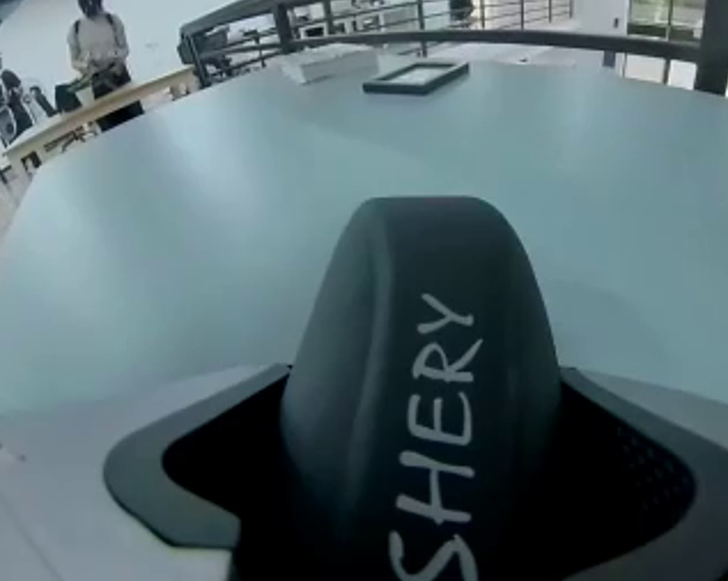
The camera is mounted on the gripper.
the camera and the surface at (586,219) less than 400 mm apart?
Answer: Yes.
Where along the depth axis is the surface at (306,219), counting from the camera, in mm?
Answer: 257 mm or so.
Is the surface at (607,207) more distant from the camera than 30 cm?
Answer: No.
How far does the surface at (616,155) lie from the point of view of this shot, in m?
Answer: Approximately 0.229 m.
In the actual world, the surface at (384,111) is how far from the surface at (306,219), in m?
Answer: About 0.232 m, straight-line.
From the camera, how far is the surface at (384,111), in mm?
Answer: I'd estimate 397 mm.
